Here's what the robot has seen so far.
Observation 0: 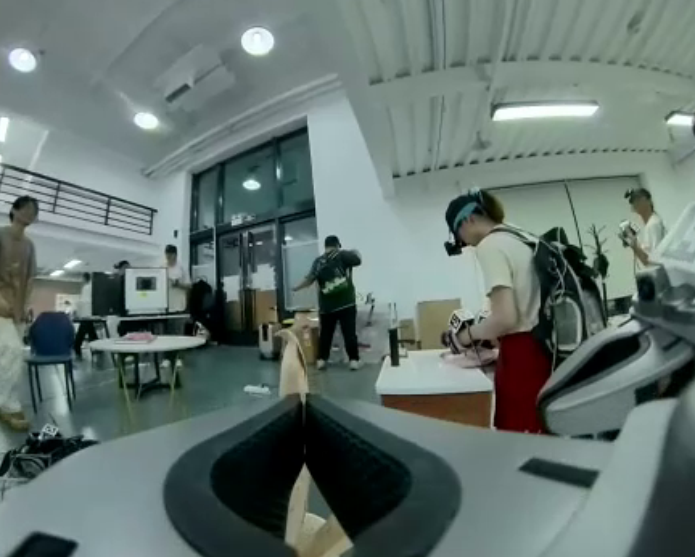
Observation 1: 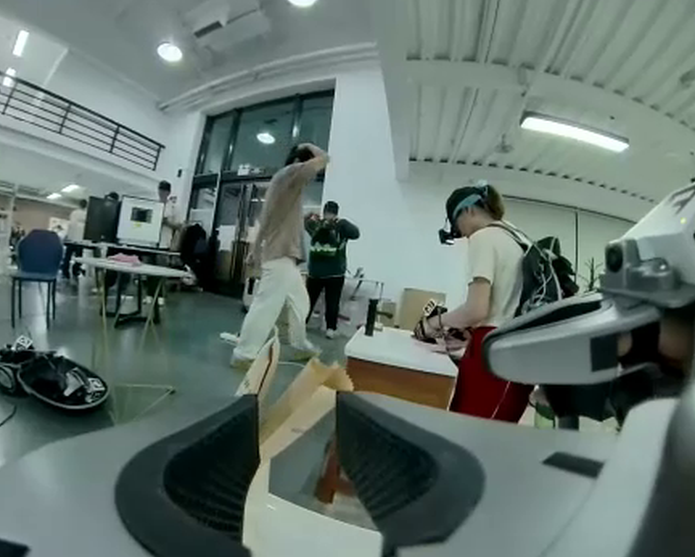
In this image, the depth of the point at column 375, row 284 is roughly 3.19 m.
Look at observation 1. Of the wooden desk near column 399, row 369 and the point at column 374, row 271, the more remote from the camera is the point at column 374, row 271.
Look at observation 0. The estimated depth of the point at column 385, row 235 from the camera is 3.61 m.
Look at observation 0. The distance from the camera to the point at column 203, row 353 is 3.56 m.
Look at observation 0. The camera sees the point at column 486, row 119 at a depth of 2.09 m.
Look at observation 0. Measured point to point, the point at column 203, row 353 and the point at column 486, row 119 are 5.02 m apart.
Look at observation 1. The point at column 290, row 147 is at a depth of 4.18 m.
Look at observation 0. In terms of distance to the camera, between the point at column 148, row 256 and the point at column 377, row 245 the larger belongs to the point at column 148, row 256.
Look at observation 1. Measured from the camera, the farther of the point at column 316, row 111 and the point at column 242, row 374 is the point at column 316, row 111.
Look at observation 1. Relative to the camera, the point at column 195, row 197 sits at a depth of 4.55 m.
